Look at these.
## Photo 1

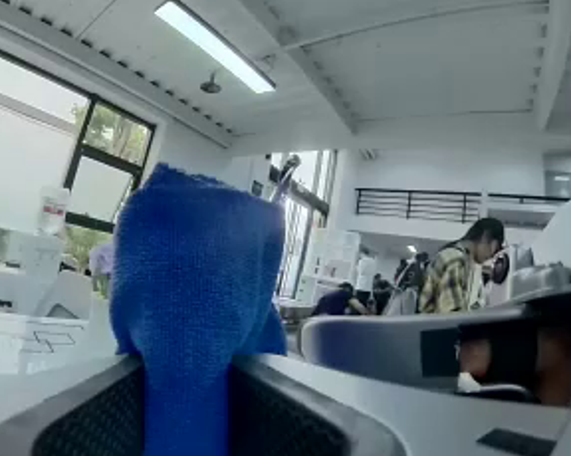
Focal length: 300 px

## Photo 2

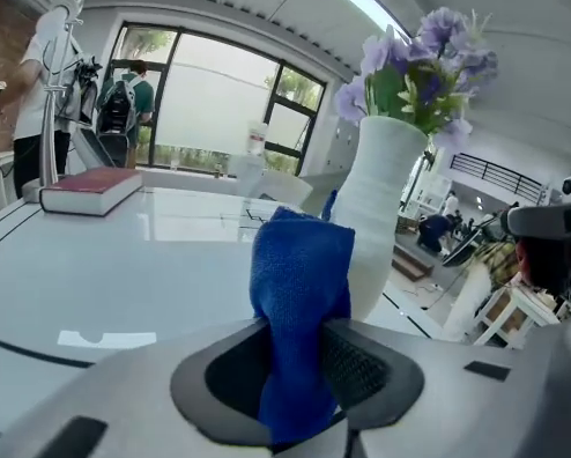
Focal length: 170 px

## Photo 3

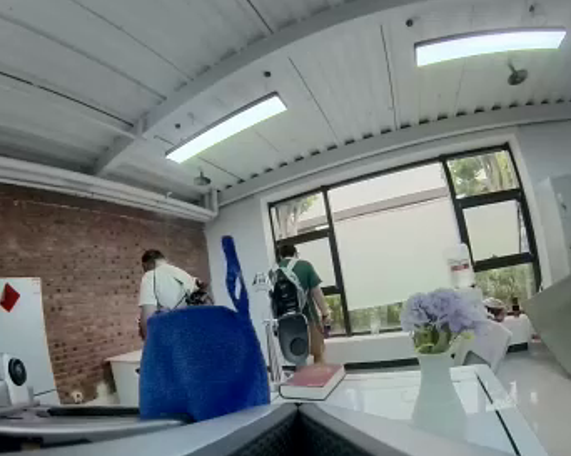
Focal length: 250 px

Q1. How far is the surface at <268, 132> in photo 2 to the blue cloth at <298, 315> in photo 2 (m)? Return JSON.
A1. {"value_m": 3.31}

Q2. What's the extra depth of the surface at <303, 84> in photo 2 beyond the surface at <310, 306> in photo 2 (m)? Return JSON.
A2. {"value_m": 2.56}

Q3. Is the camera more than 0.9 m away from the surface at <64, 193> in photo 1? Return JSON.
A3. {"value": true}

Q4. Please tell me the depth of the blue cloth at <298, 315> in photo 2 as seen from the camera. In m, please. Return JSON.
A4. {"value_m": 0.09}

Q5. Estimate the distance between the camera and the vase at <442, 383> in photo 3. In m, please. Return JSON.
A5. {"value_m": 0.31}

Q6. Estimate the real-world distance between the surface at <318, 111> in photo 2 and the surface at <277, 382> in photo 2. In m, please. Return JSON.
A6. {"value_m": 3.74}

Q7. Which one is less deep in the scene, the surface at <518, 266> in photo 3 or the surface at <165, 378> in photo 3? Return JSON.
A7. {"value": "surface at <165, 378> in photo 3"}

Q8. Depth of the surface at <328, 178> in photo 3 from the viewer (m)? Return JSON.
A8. {"value_m": 3.56}

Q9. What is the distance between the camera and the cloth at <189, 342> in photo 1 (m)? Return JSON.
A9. {"value_m": 0.09}

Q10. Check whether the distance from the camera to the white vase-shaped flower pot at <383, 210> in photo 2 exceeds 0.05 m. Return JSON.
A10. {"value": true}

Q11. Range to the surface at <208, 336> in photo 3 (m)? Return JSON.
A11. {"value_m": 0.12}

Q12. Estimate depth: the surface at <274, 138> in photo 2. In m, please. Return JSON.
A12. {"value_m": 2.97}

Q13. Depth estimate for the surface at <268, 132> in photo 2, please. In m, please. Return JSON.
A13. {"value_m": 2.87}

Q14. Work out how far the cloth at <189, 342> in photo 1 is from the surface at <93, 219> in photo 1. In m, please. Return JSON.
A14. {"value_m": 3.72}

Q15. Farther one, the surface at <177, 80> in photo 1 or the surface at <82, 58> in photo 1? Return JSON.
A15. {"value": "surface at <177, 80> in photo 1"}

